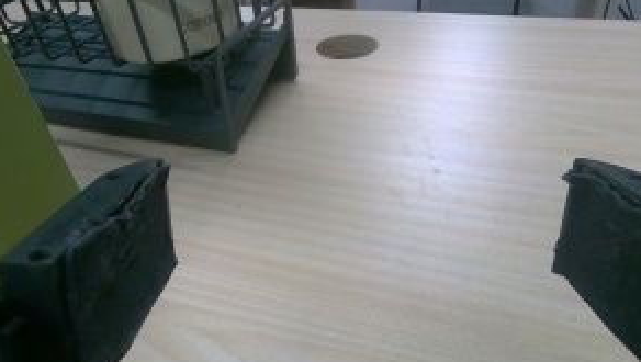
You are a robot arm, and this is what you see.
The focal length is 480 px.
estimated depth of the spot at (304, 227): 22 cm
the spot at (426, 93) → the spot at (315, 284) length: 17 cm
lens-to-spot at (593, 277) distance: 9 cm
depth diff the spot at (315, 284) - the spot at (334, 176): -5 cm
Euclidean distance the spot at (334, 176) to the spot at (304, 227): 4 cm
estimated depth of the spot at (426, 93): 31 cm
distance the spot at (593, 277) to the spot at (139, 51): 25 cm
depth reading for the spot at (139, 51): 26 cm
